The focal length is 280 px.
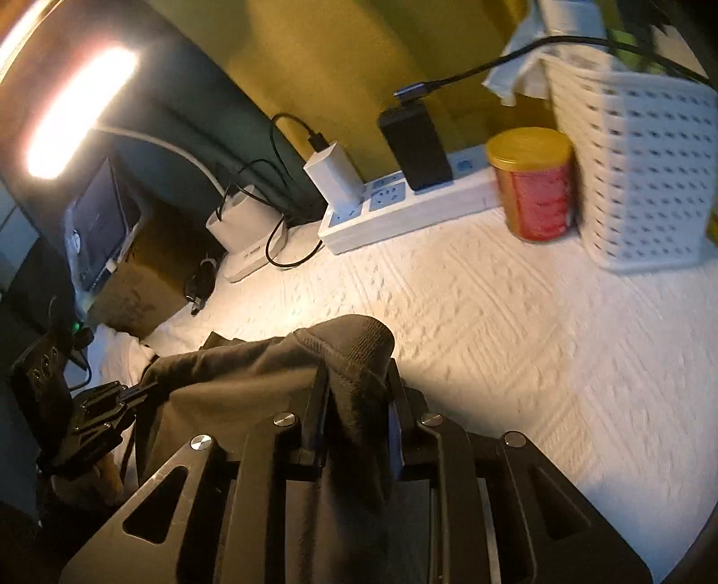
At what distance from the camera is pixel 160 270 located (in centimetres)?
35.0

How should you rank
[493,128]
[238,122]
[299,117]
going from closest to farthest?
[493,128], [299,117], [238,122]

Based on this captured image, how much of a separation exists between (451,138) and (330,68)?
0.122 m

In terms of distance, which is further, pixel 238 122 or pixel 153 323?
pixel 153 323

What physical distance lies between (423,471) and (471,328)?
3.97 inches

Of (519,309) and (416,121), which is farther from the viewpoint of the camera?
(416,121)

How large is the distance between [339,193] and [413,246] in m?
0.082

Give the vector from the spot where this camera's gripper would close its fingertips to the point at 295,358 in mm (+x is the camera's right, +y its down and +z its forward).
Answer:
(-34, -2, 14)

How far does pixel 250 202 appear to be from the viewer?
1.046ft

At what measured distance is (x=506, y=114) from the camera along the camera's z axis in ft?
0.545

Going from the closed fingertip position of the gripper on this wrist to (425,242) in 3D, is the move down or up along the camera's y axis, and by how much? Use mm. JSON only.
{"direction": "up", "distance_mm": 76}

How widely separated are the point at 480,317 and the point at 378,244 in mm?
118

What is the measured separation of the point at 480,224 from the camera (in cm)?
19.1

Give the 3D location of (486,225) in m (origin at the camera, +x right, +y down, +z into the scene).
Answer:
(0.098, -0.051, 0.188)

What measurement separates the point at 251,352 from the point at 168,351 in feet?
0.886

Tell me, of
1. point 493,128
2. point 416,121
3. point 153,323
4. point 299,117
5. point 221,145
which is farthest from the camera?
point 153,323

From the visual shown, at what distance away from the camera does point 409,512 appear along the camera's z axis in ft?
0.310

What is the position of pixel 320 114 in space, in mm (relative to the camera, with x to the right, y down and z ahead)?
(-32, -160, 209)

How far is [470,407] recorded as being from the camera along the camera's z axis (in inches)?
4.78

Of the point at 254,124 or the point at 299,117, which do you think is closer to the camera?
the point at 299,117

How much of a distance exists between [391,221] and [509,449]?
19.2 cm

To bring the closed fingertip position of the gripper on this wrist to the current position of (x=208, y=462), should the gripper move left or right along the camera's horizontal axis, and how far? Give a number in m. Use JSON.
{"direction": "left", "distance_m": 0.041}

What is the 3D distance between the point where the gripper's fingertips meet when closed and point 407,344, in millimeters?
47

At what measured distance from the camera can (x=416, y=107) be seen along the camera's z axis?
16.1 centimetres

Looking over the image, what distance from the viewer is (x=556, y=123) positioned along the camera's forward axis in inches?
4.73

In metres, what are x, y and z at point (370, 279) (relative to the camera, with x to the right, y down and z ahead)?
(0.011, -0.011, 0.217)

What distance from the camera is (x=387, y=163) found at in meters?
0.243
